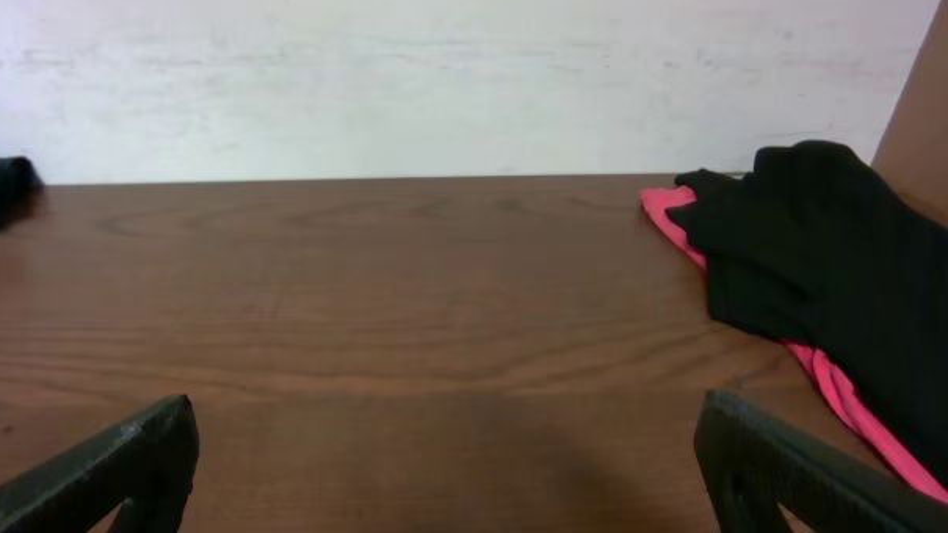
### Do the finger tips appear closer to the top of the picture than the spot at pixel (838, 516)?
Yes

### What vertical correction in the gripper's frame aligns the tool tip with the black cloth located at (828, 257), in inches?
Down 4 inches

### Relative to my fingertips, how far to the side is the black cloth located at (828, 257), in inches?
Right 12 inches

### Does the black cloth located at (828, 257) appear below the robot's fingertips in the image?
No

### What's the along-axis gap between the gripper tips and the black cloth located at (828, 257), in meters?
0.28 meters

